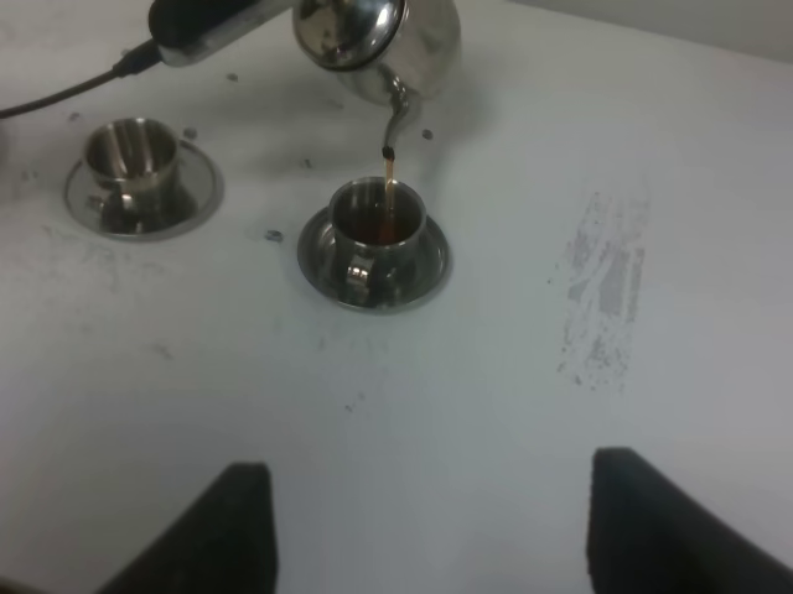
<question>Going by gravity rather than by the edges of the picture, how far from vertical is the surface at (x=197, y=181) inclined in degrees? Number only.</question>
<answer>61</answer>
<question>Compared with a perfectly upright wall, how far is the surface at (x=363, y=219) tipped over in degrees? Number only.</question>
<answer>39</answer>
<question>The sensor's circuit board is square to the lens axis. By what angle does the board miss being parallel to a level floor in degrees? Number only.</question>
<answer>39</answer>
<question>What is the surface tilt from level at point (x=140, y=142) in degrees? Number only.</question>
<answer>61</answer>
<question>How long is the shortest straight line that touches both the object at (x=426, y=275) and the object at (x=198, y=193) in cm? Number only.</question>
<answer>6</answer>
